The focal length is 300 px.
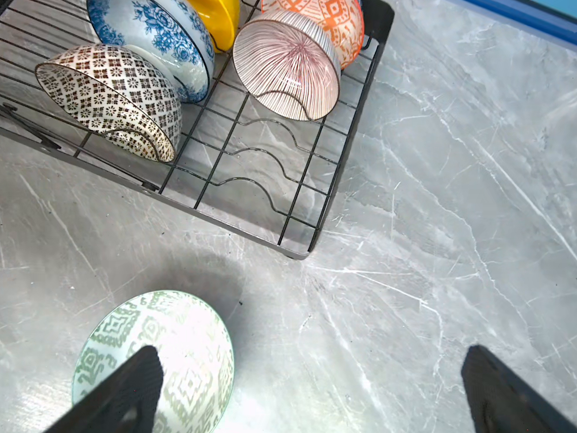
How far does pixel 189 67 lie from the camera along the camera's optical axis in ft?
1.10

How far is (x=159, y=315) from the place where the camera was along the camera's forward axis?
0.30 meters

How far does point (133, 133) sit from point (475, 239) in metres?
0.40

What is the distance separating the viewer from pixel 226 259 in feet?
1.07

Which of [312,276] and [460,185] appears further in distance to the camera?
[460,185]

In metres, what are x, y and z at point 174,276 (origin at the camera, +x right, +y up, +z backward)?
(-0.114, -0.056, -0.321)

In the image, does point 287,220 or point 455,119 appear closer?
point 287,220

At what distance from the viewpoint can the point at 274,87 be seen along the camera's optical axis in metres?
0.34

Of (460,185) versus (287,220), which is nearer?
(287,220)

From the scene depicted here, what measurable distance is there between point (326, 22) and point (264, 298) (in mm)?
308

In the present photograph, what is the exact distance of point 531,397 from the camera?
0.230ft

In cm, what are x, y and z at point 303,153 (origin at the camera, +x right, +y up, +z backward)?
(1.9, 7.0, -34.8)

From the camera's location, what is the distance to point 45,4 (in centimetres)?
36.5

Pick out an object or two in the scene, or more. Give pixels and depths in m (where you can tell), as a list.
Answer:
- black wire dish rack (343, 141)
- pale green patterned bowl (193, 370): 0.300 m

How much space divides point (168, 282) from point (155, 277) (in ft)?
0.04

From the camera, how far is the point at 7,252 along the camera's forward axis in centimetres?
32.0

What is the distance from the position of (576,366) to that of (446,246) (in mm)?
188

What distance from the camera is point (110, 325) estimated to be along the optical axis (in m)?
0.27
